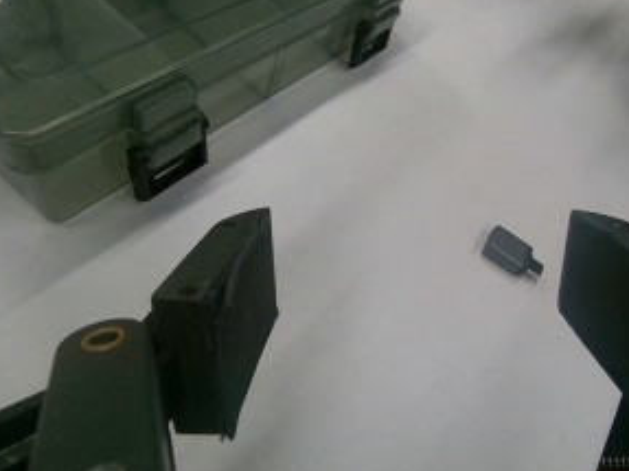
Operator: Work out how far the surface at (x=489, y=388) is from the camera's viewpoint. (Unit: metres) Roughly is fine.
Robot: Estimated at 0.17 m.
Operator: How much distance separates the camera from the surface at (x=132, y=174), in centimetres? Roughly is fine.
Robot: About 16 cm.
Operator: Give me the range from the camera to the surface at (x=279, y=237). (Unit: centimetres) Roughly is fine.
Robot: The surface at (x=279, y=237) sits about 18 cm away.
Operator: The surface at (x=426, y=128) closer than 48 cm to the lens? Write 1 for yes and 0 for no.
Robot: 1
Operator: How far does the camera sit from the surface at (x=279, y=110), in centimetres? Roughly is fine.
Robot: The surface at (x=279, y=110) sits about 21 cm away.
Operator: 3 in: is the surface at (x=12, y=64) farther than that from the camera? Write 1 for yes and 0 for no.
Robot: 1
